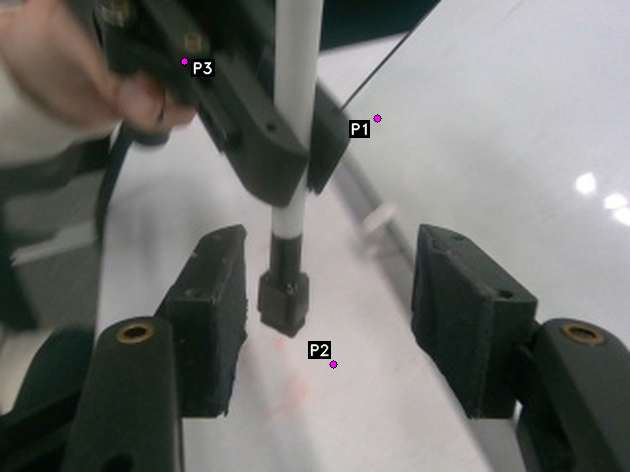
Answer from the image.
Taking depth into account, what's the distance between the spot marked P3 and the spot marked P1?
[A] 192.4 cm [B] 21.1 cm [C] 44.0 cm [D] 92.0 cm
[B] 21.1 cm
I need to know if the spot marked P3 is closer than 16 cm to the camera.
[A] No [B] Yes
[B] Yes
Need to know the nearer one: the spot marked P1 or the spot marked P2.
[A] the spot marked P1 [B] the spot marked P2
[B] the spot marked P2
